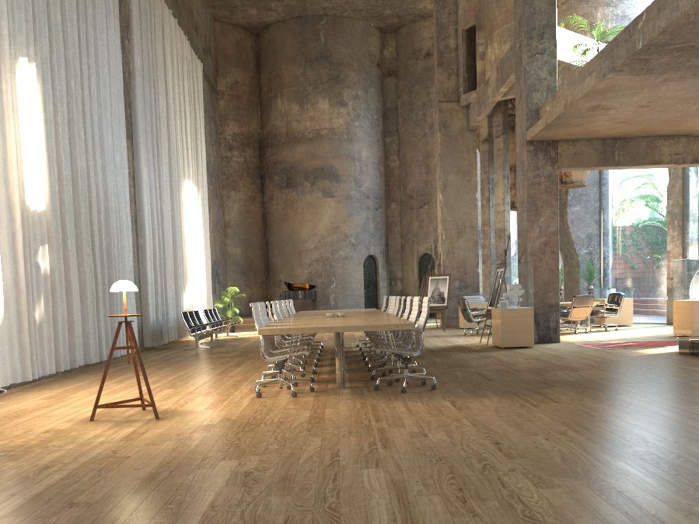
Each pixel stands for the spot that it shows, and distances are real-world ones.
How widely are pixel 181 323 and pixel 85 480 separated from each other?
14.0m

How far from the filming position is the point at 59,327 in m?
10.0

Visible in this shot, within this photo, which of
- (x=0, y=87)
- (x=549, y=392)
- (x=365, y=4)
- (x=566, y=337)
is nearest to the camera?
(x=549, y=392)

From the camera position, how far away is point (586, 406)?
6.03m

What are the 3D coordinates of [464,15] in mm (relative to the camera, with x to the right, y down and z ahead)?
(3221, -6840, 20160)

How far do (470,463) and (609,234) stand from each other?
27416 millimetres

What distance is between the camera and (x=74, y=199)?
1118cm

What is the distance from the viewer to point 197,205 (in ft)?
68.7

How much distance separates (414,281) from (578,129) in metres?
15.6

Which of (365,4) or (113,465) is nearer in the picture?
(113,465)

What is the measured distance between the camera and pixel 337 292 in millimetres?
26547

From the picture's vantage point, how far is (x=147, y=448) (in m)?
4.87

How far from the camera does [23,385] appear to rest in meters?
9.17

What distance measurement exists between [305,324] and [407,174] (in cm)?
2116

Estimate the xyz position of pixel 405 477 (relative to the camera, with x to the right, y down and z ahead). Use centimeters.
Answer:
(33, 125, 386)

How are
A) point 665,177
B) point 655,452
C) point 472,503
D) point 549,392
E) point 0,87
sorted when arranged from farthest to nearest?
point 665,177 → point 0,87 → point 549,392 → point 655,452 → point 472,503

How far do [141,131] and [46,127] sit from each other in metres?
5.20

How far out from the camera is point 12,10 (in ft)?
31.2

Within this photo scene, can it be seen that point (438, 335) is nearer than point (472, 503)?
No

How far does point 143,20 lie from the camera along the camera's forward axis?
632 inches

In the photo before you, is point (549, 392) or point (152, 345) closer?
point (549, 392)

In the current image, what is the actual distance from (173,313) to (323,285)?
10100mm

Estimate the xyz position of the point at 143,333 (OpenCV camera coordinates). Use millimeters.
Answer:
(-4531, 1580, 14944)
